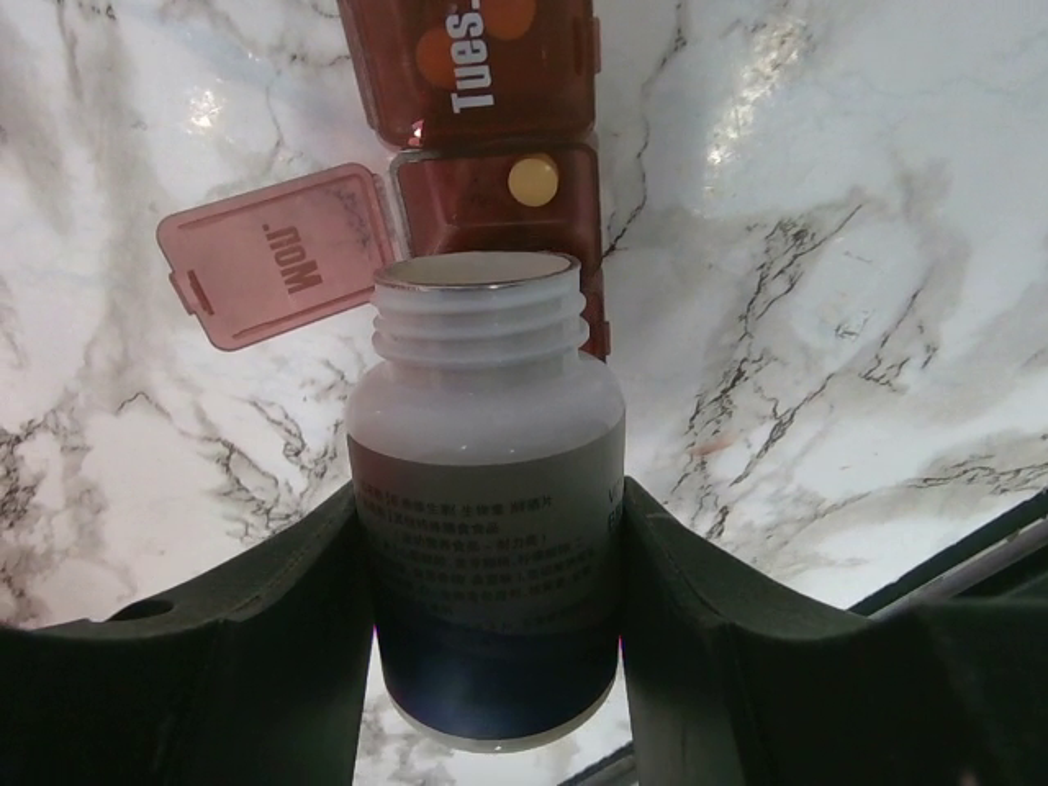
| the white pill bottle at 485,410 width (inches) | 2 |
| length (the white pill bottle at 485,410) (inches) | 3 |
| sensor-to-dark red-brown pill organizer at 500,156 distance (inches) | 5 |
